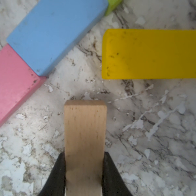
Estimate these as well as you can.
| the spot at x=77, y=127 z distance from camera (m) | 0.07 |
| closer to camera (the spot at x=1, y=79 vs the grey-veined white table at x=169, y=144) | spot at x=1, y=79 |
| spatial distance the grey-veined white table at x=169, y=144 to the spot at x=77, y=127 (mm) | 93 |
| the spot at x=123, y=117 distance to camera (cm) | 10 |
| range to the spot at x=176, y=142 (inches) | 5 |
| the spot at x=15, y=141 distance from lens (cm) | 8 |
